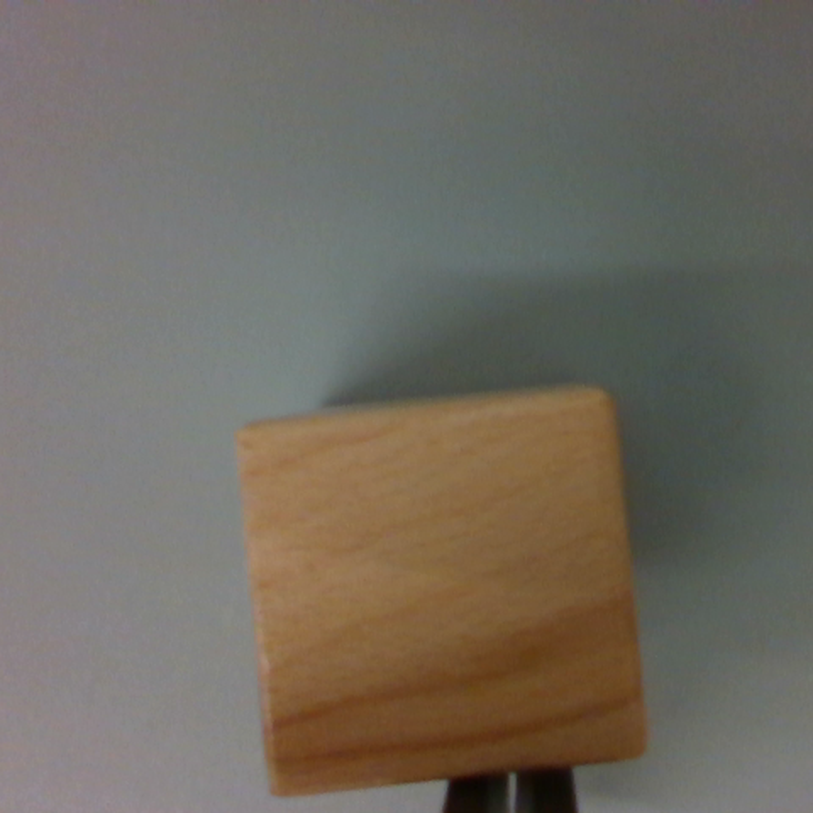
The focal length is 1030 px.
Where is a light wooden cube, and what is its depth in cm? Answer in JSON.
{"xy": [442, 575], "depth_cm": 11.5}
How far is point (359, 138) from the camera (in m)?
0.159
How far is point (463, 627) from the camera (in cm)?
11.5
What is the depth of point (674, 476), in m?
0.162
